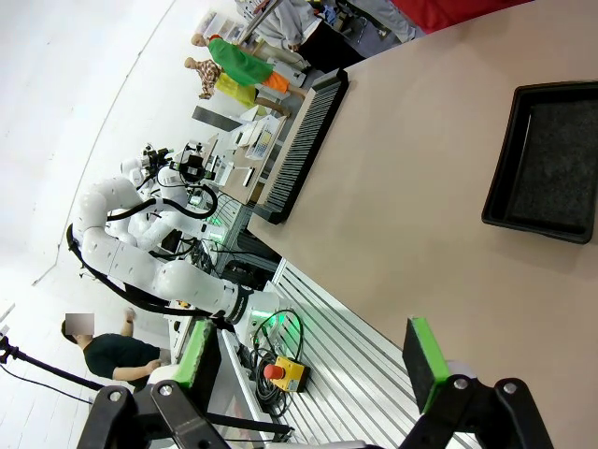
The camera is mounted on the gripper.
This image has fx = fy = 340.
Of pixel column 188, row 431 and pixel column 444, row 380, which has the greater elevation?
Pixel column 188, row 431.

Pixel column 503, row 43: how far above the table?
0.0 cm.

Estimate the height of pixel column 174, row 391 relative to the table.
31.4 cm.

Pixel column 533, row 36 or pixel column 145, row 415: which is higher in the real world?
Pixel column 145, row 415.

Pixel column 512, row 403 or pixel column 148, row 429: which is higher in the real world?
Pixel column 148, row 429.

